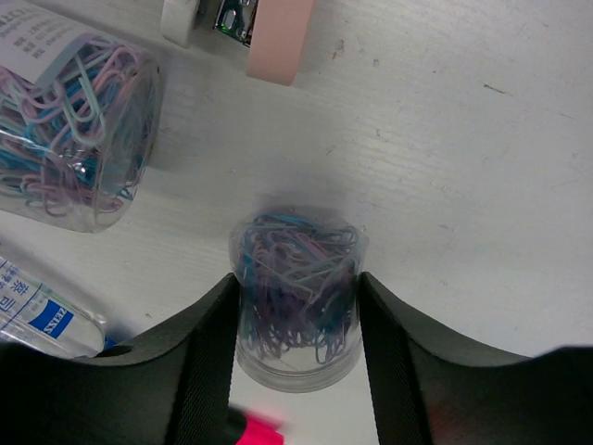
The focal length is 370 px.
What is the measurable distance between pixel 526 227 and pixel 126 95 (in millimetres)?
177

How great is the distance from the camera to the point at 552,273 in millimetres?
192

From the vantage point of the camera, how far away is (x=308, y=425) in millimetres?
262

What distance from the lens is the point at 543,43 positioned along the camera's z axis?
0.130m

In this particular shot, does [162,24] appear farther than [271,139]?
No

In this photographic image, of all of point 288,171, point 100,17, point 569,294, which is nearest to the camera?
point 100,17

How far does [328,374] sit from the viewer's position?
13.9cm

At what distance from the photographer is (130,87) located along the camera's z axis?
99 mm

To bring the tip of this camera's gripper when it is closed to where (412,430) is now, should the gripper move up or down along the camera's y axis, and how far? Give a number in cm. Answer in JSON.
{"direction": "down", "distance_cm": 2.3}

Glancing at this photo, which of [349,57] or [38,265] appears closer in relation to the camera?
[349,57]

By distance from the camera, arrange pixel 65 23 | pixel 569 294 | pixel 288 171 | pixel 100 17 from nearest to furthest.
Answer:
pixel 65 23 < pixel 100 17 < pixel 288 171 < pixel 569 294

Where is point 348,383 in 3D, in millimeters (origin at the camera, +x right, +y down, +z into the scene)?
(29, 101, 236)

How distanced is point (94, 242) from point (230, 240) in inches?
2.47

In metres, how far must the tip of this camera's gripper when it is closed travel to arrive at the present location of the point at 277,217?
0.026

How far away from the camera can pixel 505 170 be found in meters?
0.157

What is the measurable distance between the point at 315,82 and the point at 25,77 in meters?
0.087

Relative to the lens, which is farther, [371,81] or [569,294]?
[569,294]

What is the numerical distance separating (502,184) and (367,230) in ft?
0.207

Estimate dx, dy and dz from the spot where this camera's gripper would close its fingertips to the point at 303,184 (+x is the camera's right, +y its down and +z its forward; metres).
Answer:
(0.001, -0.037, 0.007)

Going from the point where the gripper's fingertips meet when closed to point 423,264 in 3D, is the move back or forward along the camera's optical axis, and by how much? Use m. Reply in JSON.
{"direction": "forward", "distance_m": 0.035}

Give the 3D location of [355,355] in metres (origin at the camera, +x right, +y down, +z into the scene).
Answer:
(0.021, 0.052, 0.148)

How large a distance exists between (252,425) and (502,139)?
22.6 cm

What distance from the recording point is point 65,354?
171 millimetres

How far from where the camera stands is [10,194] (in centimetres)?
10.7

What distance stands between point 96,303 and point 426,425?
17.7cm

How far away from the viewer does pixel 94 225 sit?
110mm

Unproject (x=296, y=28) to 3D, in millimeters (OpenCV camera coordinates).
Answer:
(-2, -57, 104)
